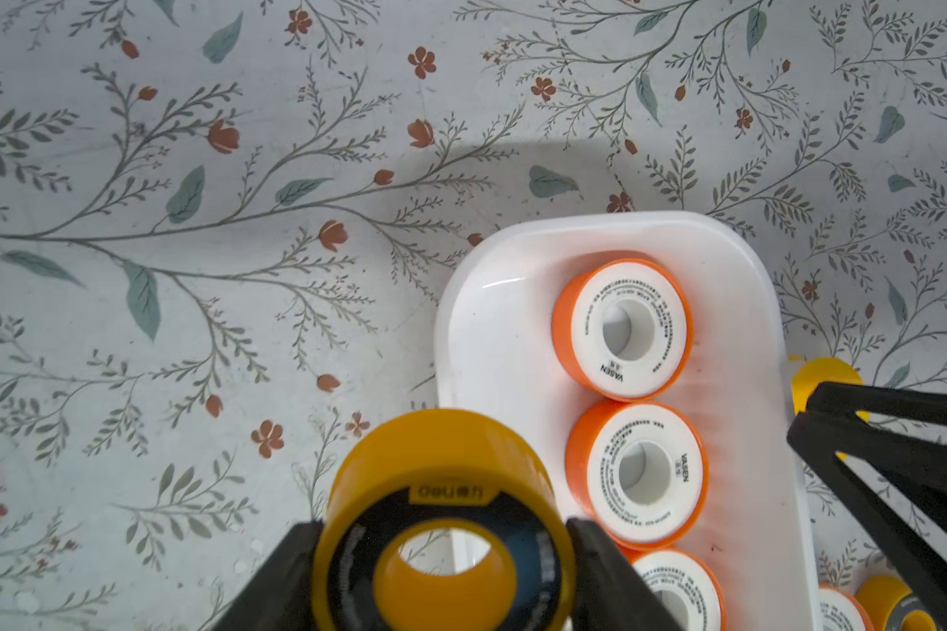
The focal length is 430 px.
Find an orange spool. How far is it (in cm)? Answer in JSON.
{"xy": [626, 366], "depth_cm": 22.2}
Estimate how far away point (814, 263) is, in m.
0.271
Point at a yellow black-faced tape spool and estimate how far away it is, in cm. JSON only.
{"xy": [444, 469], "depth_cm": 7.7}
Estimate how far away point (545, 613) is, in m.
0.083
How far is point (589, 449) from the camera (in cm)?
21.8
